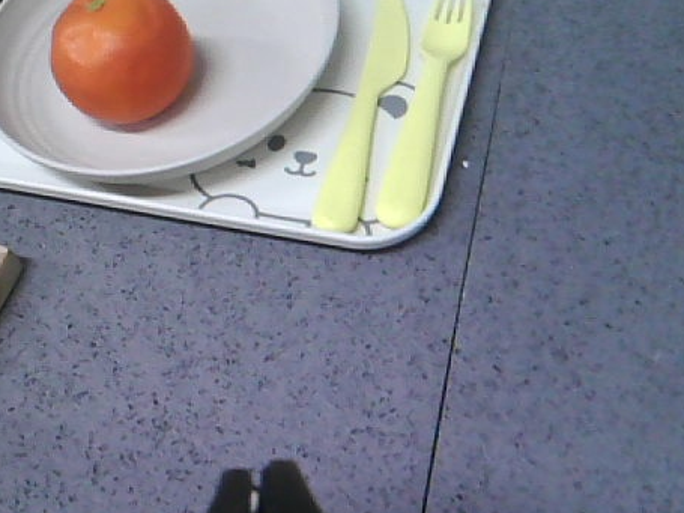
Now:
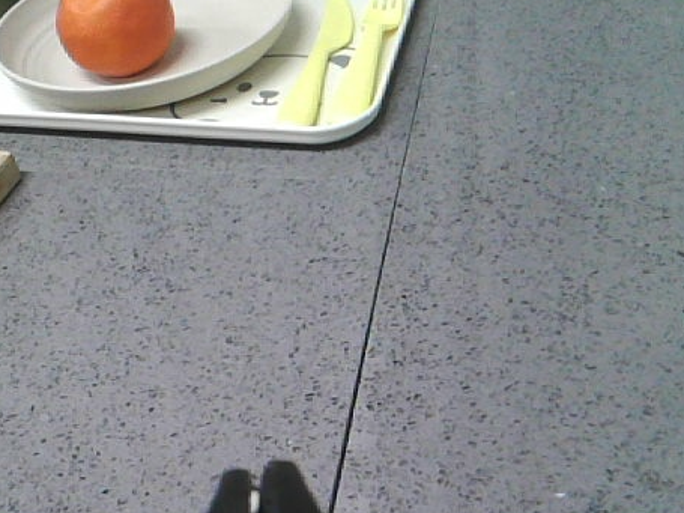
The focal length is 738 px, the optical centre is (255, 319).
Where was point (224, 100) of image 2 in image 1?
[253, 162]
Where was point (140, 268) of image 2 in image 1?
[161, 423]
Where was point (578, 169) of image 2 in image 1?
[671, 312]
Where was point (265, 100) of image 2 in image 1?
[301, 167]
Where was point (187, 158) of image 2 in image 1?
[210, 252]
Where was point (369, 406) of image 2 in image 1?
out of view
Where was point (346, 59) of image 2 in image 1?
[400, 104]
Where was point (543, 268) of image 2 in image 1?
[621, 471]
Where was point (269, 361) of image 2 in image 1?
out of view
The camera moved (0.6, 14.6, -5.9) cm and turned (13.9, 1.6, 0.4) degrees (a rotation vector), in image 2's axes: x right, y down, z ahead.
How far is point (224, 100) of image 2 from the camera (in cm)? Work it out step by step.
In image 1: (253, 162)
Lens distortion: small
Without the rotation = (253, 162) rotated by (-13.9, -1.6, -0.4) degrees = (232, 343)
Shift in y = 343 − 100 = 243 px
Pixels from centre = 343 − 319 = 24 px
Depth = (focal length × move down − pixels from centre × move ahead) ÷ shift = (738 × 14.6 − 24 × (-5.9)) ÷ 243 = (10774.8 − (-141.6)) ÷ 243 = 10916.4 ÷ 243 = 44.9 cm
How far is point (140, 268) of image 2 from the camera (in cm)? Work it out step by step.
In image 1: (161, 423)
Lens distortion: small
Without the rotation = (161, 423) rotated by (-13.9, -1.6, -0.4) degrees = (134, 618)
Shift in y = 618 − 268 = 350 px
Pixels from centre = 618 − 319 = 299 px
Depth = (focal length × move down − pixels from centre × move ahead) ÷ shift = (738 × 14.6 − 299 × (-5.9)) ÷ 350 = (10774.8 − (-1764.1)) ÷ 350 = 12538.9 ÷ 350 = 35.8 cm
